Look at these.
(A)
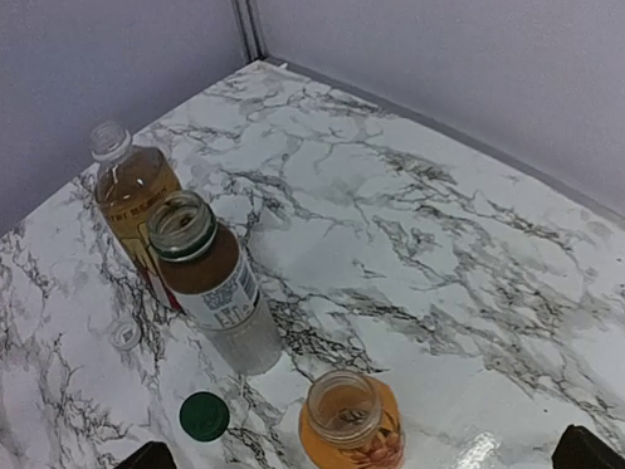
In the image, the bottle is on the left.
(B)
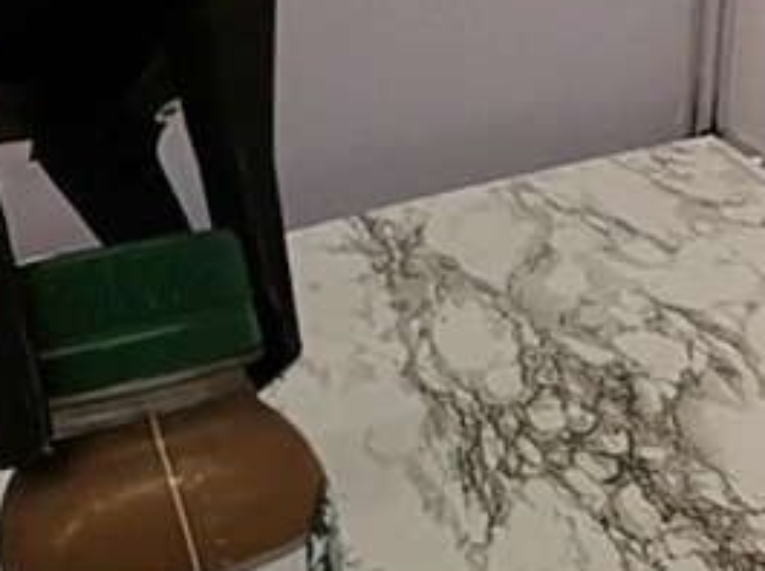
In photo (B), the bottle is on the left.
